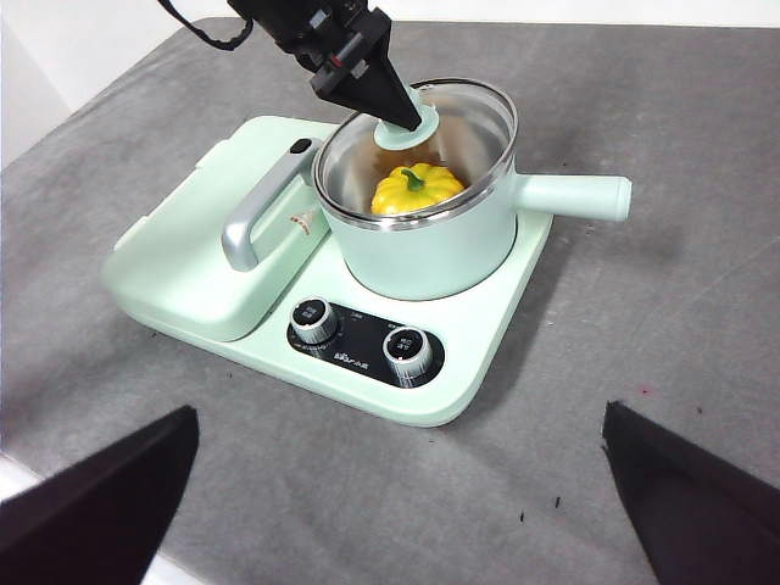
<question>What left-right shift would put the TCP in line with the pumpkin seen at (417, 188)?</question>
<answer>Right 0.6 in</answer>
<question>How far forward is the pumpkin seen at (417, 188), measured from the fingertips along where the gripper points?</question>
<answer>About 13.3 in</answer>
